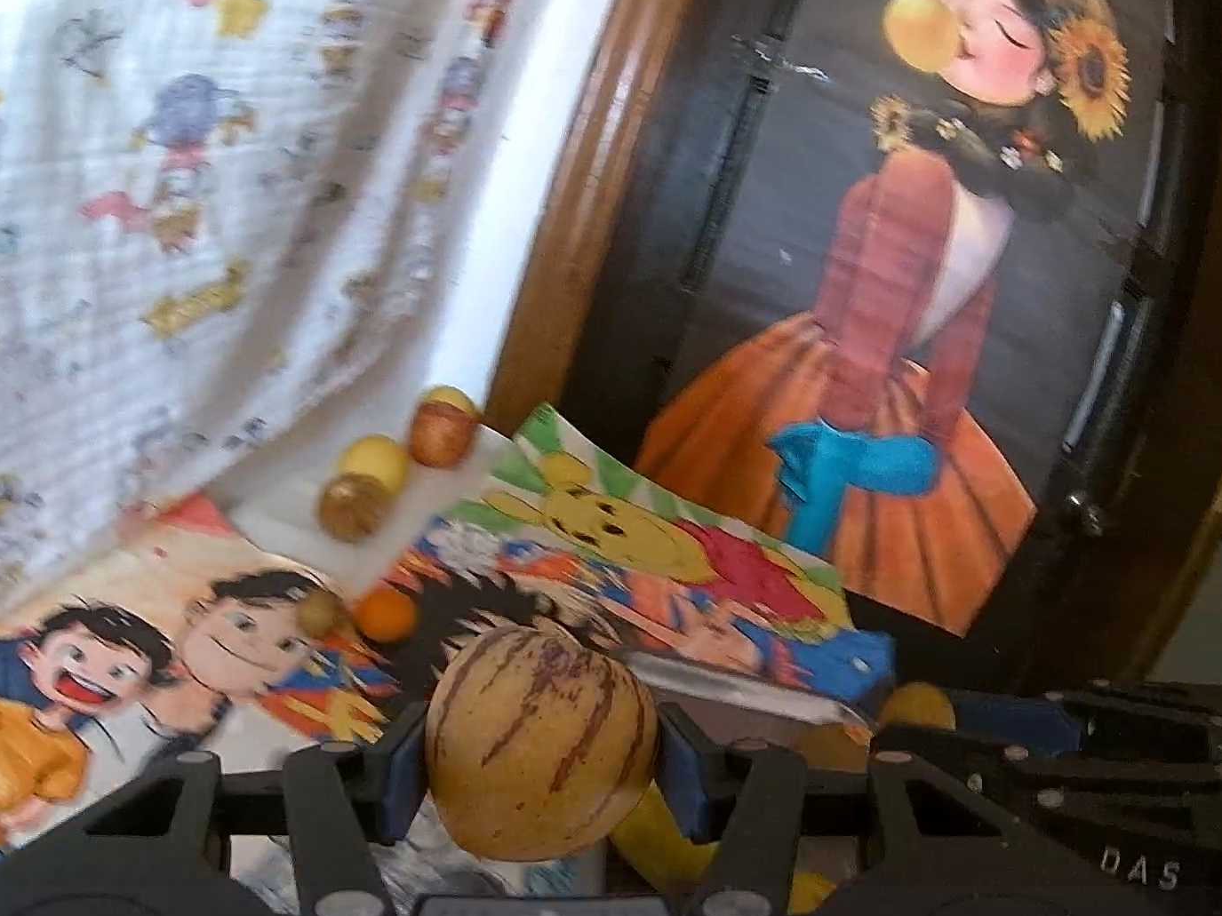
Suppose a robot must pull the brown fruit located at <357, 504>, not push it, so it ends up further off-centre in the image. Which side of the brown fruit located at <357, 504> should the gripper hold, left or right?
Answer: left
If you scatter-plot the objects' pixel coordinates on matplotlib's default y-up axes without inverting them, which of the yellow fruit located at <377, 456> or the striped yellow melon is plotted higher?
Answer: the striped yellow melon
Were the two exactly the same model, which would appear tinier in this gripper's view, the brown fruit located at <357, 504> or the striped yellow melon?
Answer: the brown fruit
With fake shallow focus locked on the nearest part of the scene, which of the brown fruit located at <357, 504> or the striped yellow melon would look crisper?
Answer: the striped yellow melon
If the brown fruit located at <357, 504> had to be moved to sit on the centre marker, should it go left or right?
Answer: right
